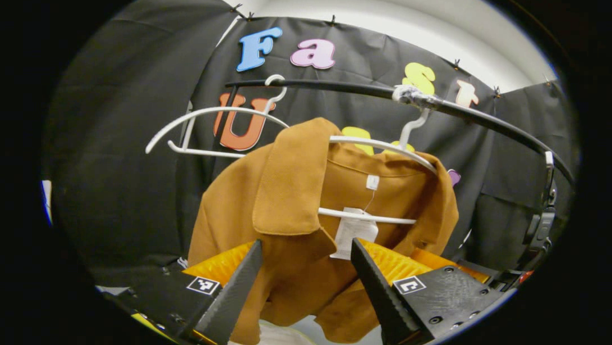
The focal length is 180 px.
- Judge whether the surface at (217, 237) lies more than 0.1 m away from the camera. True or false?
= true
- Please report the distance between the lens and the surface at (221, 150). Give it in m. Just the number.
= 0.754
- Estimate the distance that separates the surface at (357, 143) and the surface at (217, 237). Give it in m. Just the number.
= 0.176
- From where this photo was taken, how far away is the surface at (179, 67)? Give it in m. Just the number.
= 0.574
- depth from camera for the surface at (274, 249)
Give it in m. Just the number.
= 0.173
- how much further is the surface at (354, 210) than the surface at (357, 143) from the cam
Give it in m. Just the number.
= 0.028
